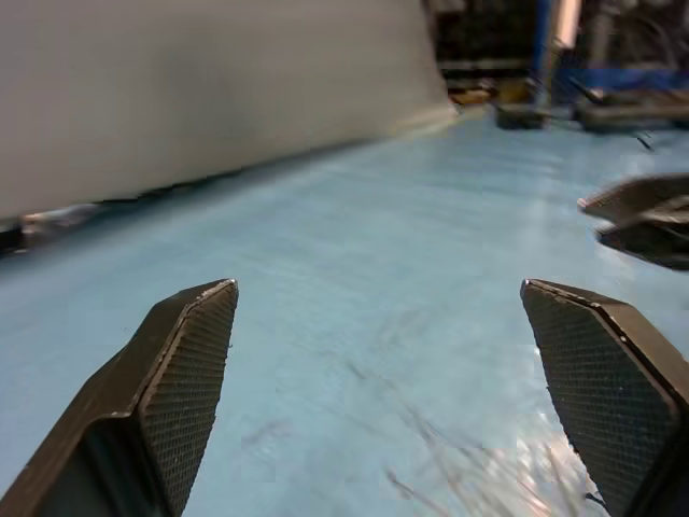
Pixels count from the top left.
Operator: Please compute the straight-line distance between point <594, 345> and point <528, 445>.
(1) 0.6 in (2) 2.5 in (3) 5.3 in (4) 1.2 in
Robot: 3
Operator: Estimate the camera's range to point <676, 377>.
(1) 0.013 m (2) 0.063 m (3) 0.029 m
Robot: 2
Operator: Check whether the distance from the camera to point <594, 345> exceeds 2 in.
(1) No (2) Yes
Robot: 2
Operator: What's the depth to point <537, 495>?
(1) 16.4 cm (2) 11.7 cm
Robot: 1
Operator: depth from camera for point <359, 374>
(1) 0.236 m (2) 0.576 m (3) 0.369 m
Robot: 1
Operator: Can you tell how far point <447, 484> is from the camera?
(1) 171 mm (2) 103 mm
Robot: 1
